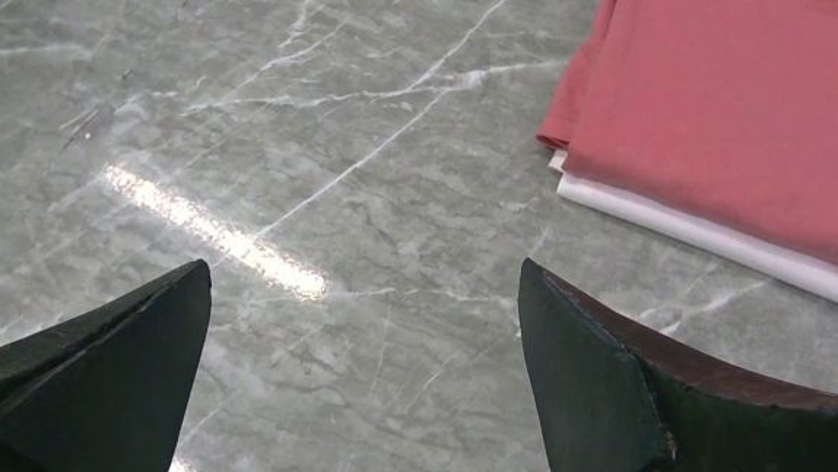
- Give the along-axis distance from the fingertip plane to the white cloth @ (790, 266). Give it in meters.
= 0.118
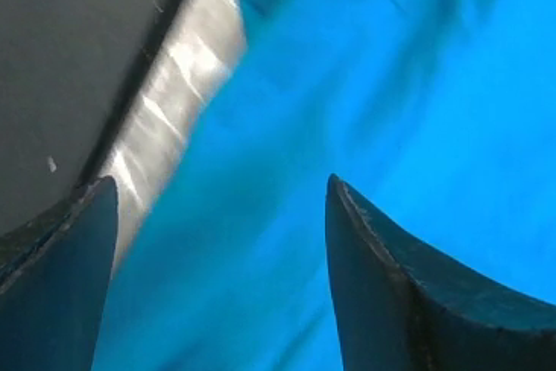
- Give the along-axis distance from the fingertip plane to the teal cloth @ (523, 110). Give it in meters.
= 0.053
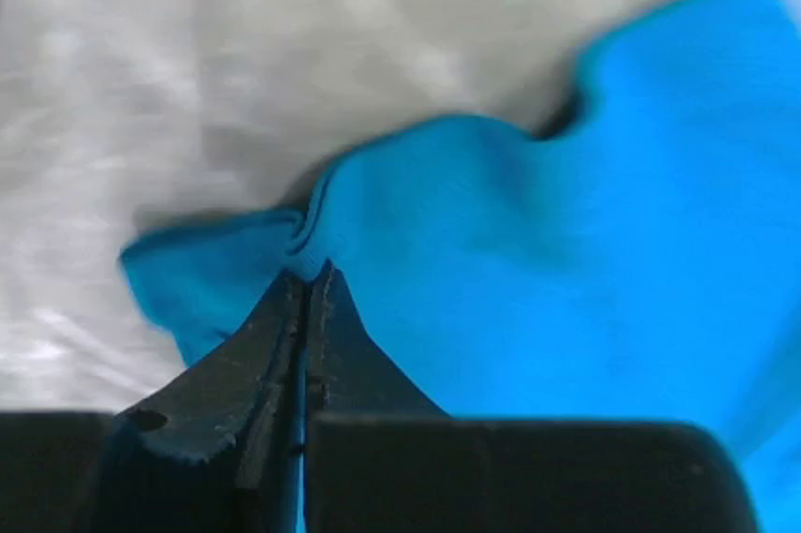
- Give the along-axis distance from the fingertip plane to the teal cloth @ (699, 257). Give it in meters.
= 0.006
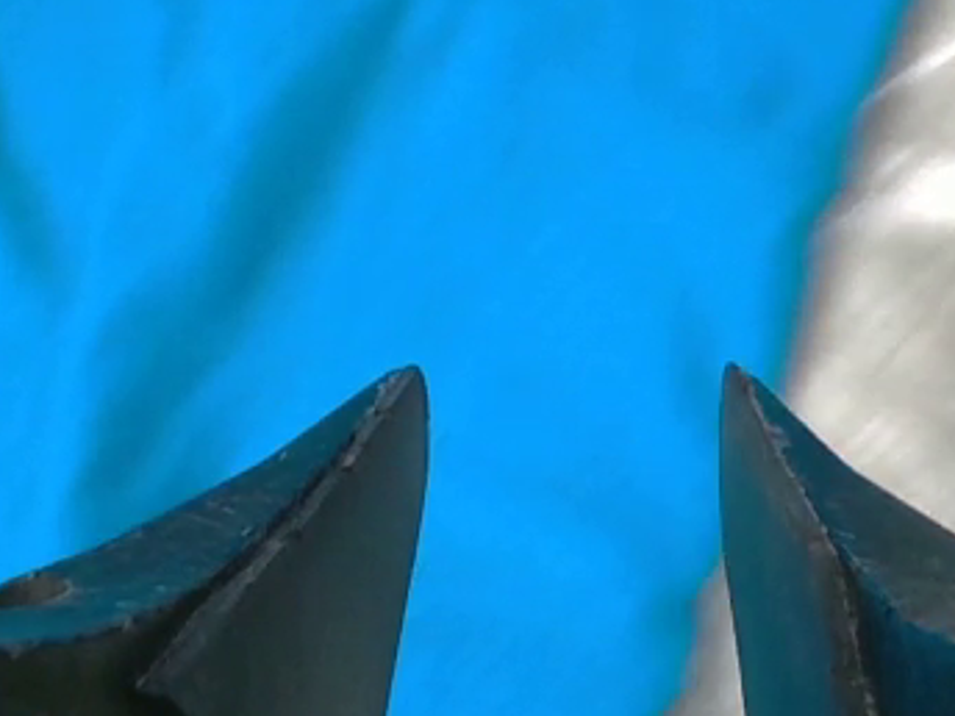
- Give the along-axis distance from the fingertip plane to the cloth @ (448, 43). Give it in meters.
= 0.127
